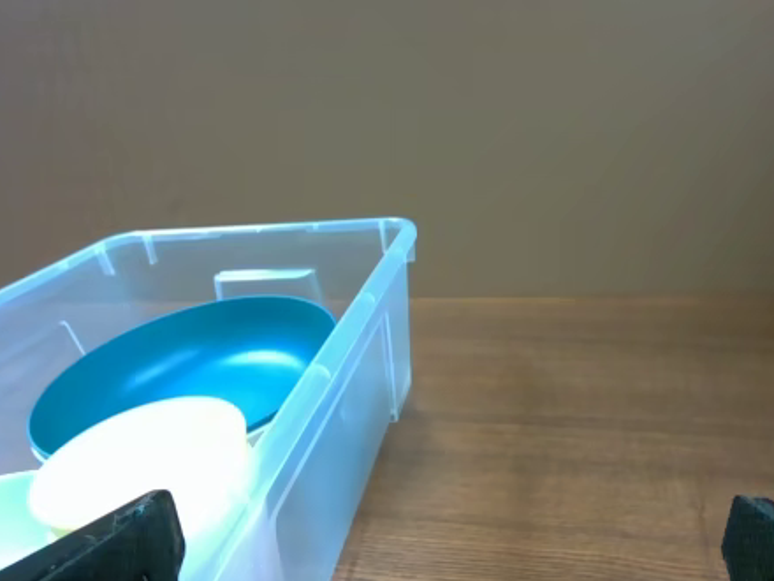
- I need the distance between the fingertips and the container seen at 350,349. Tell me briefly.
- 17.8 centimetres from the fingertips.
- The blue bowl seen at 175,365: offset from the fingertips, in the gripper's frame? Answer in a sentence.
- In the end effector's frame, the offset from the fingertips to the blue bowl seen at 175,365 is 23.5 centimetres left, 15.6 centimetres down and 32.0 centimetres forward.
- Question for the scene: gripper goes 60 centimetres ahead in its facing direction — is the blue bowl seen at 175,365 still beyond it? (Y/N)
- N.
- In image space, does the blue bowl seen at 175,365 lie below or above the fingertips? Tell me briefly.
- In the picture, the blue bowl seen at 175,365 is above the fingertips.
